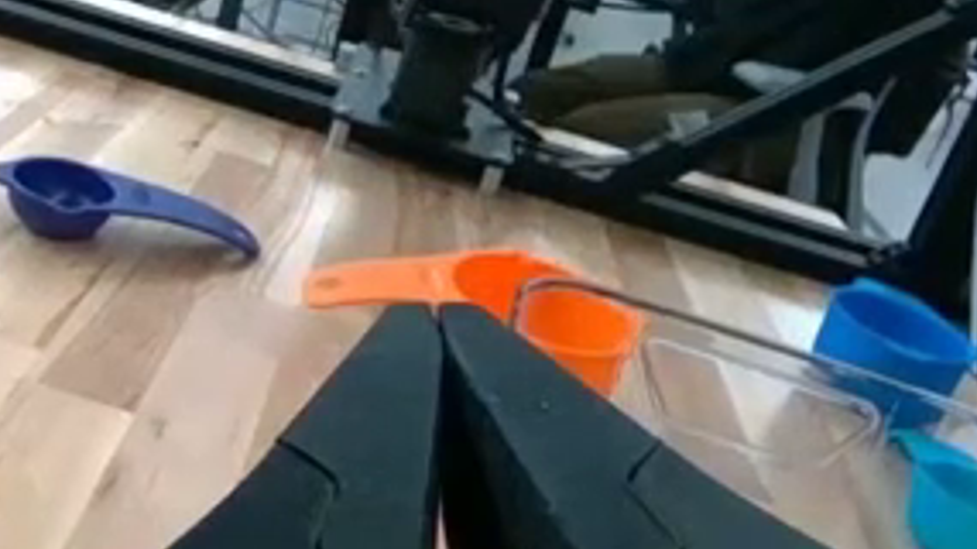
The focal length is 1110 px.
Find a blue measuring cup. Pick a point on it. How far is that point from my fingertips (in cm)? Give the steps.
Where the fingertips would meet: at (445, 358), depth ≈ 11.0 cm
Blue measuring cup: at (73, 193), depth ≈ 54.2 cm
Forward = object depth − fingertip depth = 54.2 − 11.0 = 43.2 cm
Right of the fingertips ≈ -14.1 cm
Down from the fingertips ≈ -0.4 cm
Total distance = √(forward² + right² + down²) = √(43.2² + (-14.1)² + (-0.4)²) = 45.4 cm
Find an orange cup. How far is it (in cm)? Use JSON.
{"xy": [584, 327], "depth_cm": 47.7}
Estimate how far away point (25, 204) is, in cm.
51.4
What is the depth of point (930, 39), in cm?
70.7
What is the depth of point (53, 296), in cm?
47.6
